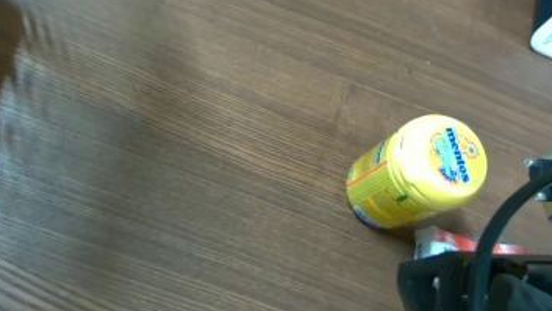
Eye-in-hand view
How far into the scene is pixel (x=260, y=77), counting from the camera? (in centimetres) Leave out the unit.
39
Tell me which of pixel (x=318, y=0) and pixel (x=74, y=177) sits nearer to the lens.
pixel (x=74, y=177)
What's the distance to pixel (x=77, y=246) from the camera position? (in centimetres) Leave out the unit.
32
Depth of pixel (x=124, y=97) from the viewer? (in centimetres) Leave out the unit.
36
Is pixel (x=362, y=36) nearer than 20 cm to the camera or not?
no
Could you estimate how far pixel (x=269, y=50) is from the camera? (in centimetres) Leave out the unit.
40
